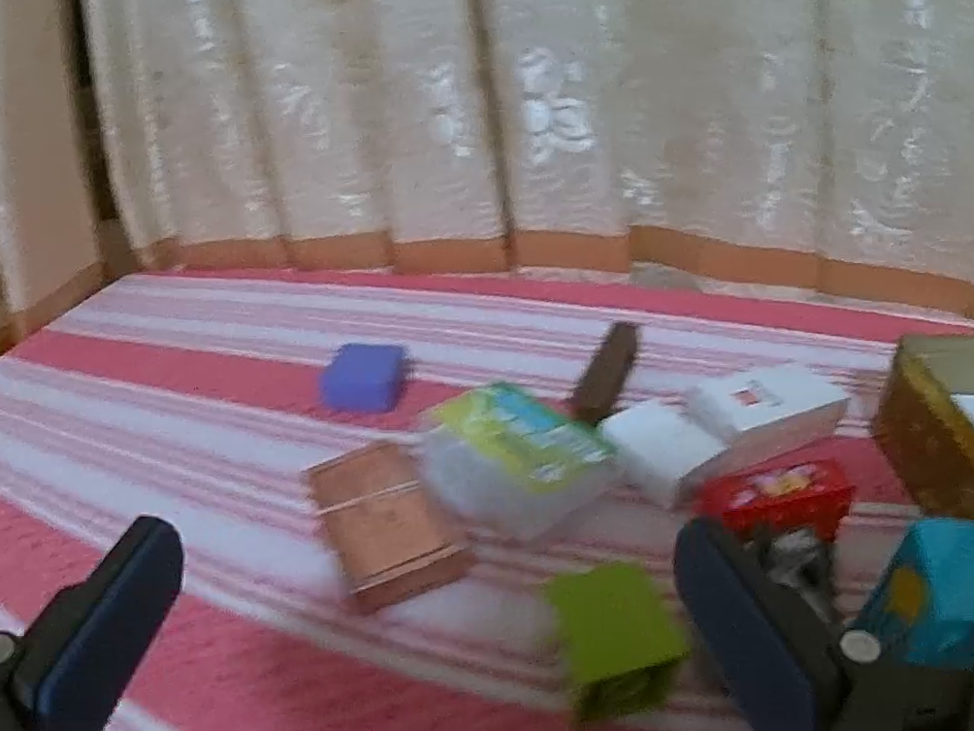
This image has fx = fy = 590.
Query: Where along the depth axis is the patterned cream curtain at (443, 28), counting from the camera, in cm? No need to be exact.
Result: The camera is 36 cm from the patterned cream curtain at (443, 28).
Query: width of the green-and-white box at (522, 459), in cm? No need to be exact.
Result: My estimate is 8 cm.
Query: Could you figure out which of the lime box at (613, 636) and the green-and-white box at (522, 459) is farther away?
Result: Probably the green-and-white box.
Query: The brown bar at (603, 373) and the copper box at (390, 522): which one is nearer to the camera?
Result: The copper box is nearer the lens.
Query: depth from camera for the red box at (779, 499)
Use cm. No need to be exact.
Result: Roughly 18 cm from the viewpoint.
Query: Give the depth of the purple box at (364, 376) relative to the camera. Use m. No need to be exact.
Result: Its depth is about 0.30 m.
